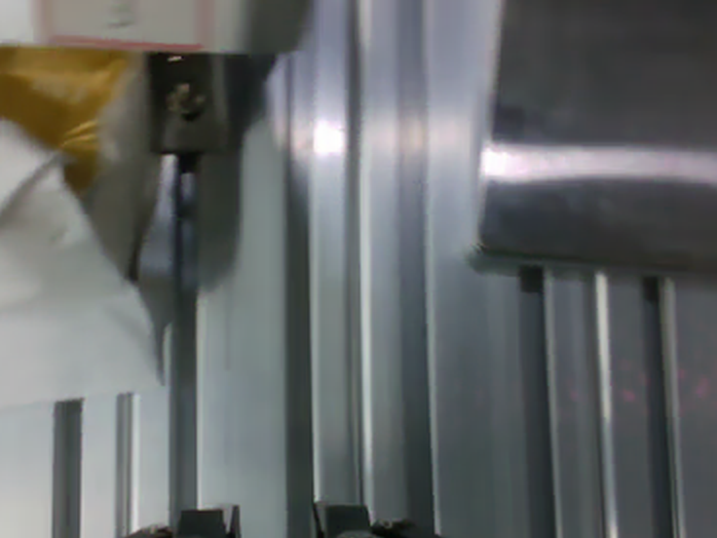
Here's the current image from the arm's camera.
The scene depth at the spot at pixel (139, 84) is 0.272m.
Measured point to point, the spot at pixel (180, 164) and the spot at pixel (139, 84) are 0.039m apart.
In the real scene, the spot at pixel (180, 334) and the spot at pixel (556, 250) are separated by 0.127m, point to point.
Seen from the camera, the spot at pixel (188, 57) lies at a depth of 0.285m.
As the crow flies, the spot at pixel (188, 57) to the spot at pixel (716, 2) is 0.172m.
